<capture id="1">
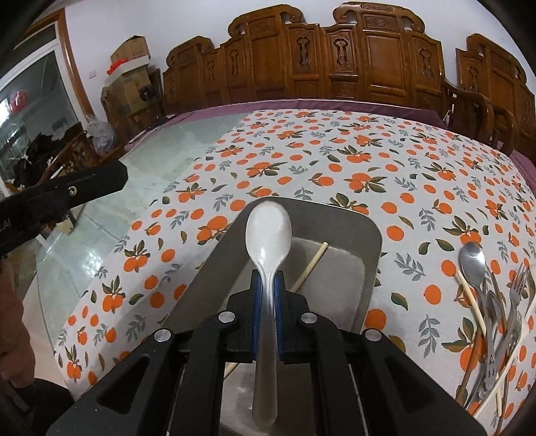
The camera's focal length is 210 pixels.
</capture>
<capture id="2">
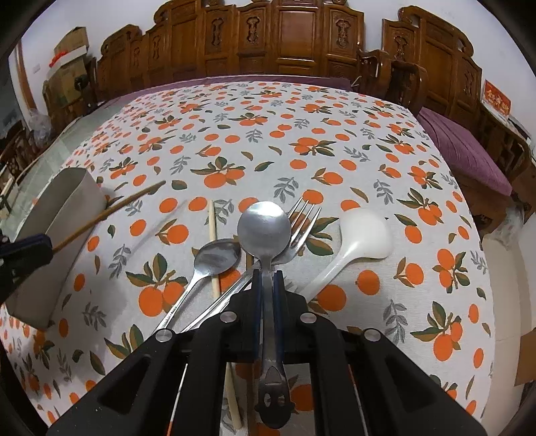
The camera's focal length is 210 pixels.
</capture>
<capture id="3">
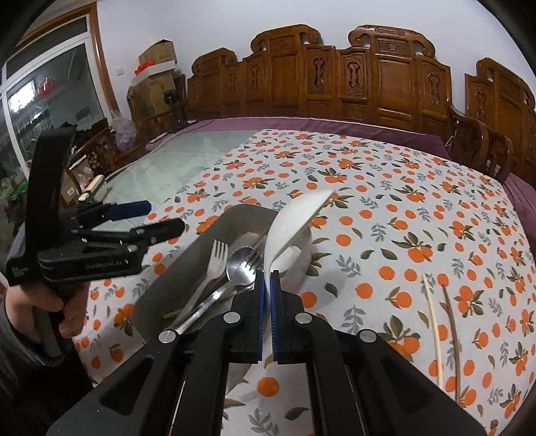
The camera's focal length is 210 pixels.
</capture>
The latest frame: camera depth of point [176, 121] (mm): 1656
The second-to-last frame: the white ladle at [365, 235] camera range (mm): 150
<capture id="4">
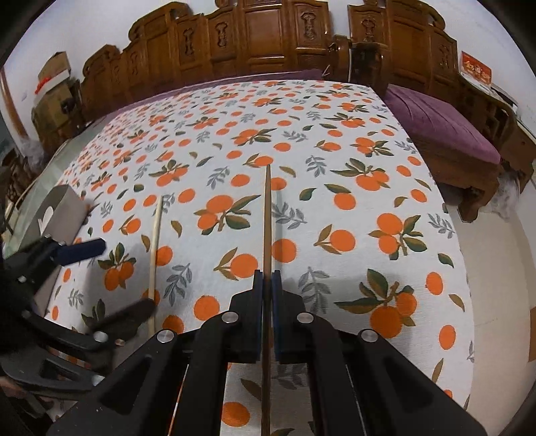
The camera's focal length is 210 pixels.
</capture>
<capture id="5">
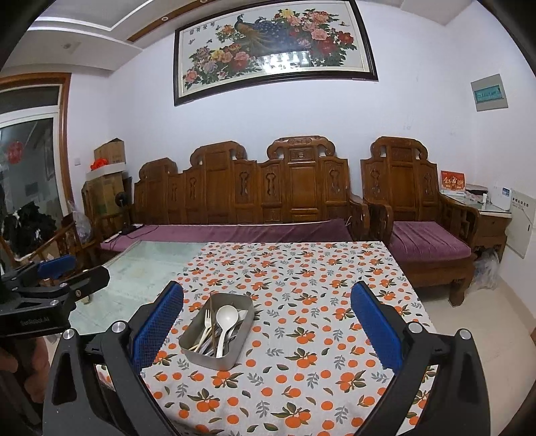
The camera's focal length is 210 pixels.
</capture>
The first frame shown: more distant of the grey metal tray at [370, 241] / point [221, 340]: grey metal tray at [370, 241]
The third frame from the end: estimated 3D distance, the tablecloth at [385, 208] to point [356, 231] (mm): 82
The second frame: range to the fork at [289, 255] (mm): 162
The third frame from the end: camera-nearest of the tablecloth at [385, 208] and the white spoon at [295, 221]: white spoon
